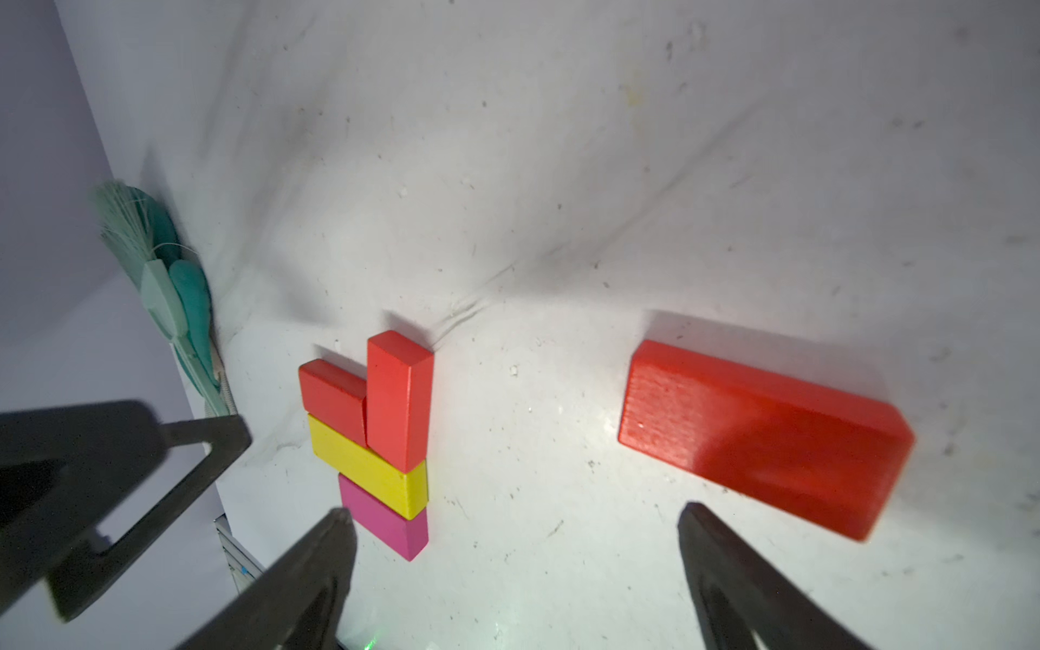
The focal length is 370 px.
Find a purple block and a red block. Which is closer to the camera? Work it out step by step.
Purple block: at (406, 535), depth ≈ 19.8 cm
Red block: at (803, 445), depth ≈ 8.6 cm
Depths: 8.6 < 19.8
Closer: red block
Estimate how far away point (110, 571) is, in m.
0.145
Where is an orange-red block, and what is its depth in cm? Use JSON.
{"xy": [330, 389], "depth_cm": 20.4}
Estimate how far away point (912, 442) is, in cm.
7.5
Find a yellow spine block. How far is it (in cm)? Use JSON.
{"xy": [398, 488], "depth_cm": 19.0}
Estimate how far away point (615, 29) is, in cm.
9.7
